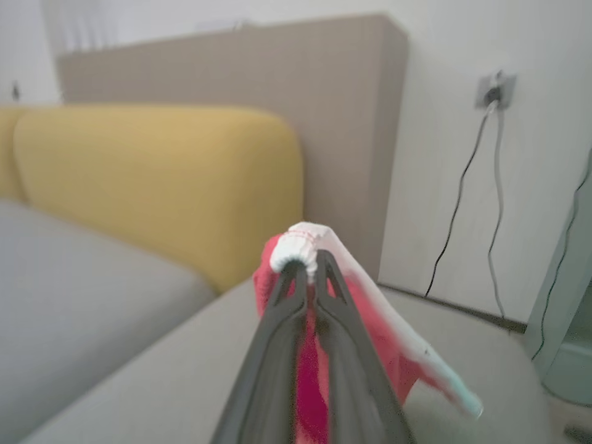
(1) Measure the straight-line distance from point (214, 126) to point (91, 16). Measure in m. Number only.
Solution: 1.355
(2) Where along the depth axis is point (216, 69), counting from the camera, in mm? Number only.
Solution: 954
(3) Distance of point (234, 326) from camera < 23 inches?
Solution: yep
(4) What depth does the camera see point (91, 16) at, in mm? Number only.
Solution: 1453
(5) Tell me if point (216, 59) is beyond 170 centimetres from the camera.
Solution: nope
